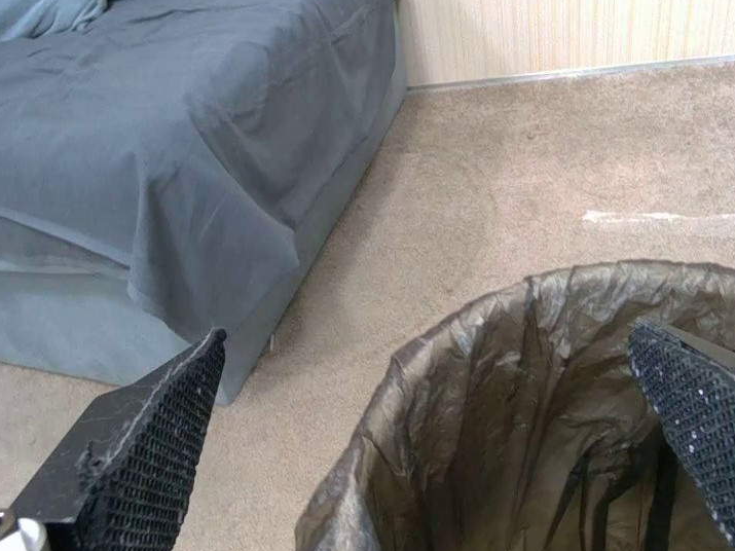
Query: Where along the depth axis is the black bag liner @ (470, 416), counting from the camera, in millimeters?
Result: roughly 298 mm
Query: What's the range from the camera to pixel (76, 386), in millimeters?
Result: roughly 820 mm
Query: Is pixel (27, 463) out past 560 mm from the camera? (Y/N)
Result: Y
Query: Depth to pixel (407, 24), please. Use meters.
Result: roughly 1.190 m
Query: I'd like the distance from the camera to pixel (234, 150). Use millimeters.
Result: roughly 589 mm
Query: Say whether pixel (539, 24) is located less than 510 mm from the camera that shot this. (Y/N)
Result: N
